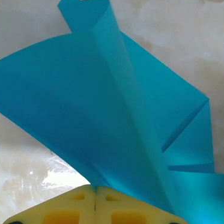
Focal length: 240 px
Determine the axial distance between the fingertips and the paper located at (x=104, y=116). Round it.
4 cm

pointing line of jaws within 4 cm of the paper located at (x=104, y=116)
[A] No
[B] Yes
B

